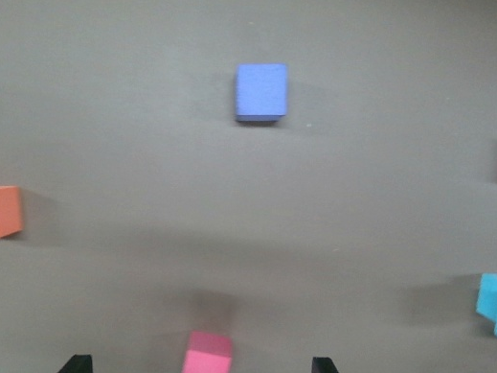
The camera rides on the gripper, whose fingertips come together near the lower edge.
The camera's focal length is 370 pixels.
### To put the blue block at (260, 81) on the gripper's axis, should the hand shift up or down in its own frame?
up

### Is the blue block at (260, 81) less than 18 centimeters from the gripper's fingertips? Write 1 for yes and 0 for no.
0

